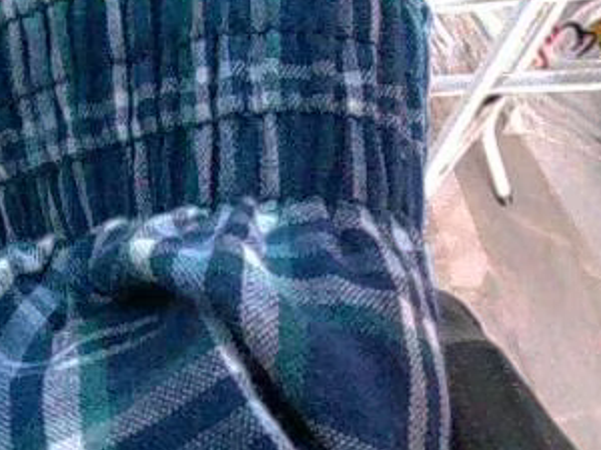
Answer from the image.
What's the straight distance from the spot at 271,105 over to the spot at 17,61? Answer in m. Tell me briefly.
About 0.029m.
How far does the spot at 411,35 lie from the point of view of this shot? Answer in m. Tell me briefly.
Somewhere near 0.086m.
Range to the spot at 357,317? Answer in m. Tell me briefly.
Looks like 0.063m.
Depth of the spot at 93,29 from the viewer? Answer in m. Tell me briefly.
Roughly 0.085m.
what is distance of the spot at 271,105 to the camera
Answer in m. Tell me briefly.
Roughly 0.082m.
